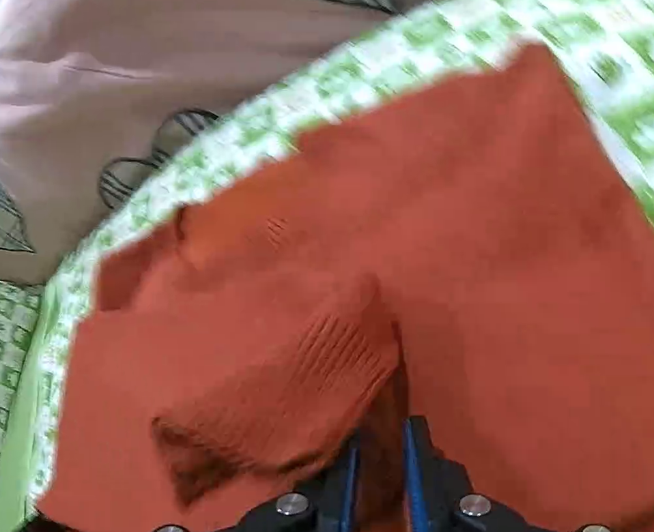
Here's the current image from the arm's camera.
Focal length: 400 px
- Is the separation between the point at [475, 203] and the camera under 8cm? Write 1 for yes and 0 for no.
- 0
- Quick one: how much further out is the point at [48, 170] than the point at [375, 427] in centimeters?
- 27.3cm.
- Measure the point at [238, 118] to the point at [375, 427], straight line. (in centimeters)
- 30.5cm.
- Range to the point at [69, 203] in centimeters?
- 43.0cm.
